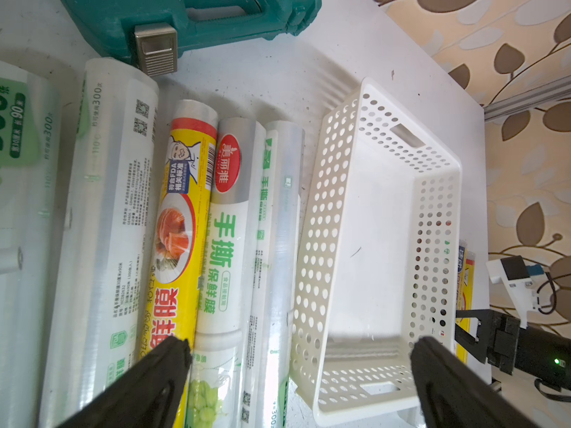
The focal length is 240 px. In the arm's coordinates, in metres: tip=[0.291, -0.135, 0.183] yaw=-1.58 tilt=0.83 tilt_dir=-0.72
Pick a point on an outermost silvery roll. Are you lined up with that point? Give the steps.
Outermost silvery roll: at (91, 354)
Where the gripper would land, going straight down: (209, 293)
Error right in the image ~ -0.074 m
Error up in the image ~ -0.028 m
Image right, in the arm's axes = (cos(yaw), sin(yaw)) = (cos(-1.58), sin(-1.58)) = (-0.009, -1.000)
Image up, in the arm's axes = (-sin(yaw), cos(yaw)) = (1.000, -0.009)
Move = error right * image right + error up * image up = -0.074 * (-0.009, -1.000) + (-0.028) * (1.000, -0.009) = (-0.027, 0.074) m
Goal = tip + move = (0.291, -0.135) + (-0.027, 0.074) = (0.264, -0.061) m
Distance to move = sqrt((-0.027)**2 + 0.074**2) = 0.079 m
Lined up (within 0.02 m)? 0.079 >= 0.02, so no
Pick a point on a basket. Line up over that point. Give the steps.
Basket: at (378, 243)
Where the gripper would land, going straight down: (209, 293)
Error right in the image ~ 0.271 m
Error up in the image ~ 0.040 m
Image right, in the arm's axes = (cos(yaw), sin(yaw)) = (cos(-1.58), sin(-1.58)) = (-0.009, -1.000)
Image up, in the arm's axes = (-sin(yaw), cos(yaw)) = (1.000, -0.009)
Move = error right * image right + error up * image up = 0.271 * (-0.009, -1.000) + 0.040 * (1.000, -0.009) = (0.038, -0.271) m
Goal = tip + move = (0.291, -0.135) + (0.038, -0.271) = (0.329, -0.406) m
Distance to move = sqrt(0.038**2 + (-0.271)**2) = 0.274 m
Lined up already (within 0.02 m)? 0.274 >= 0.02, so no
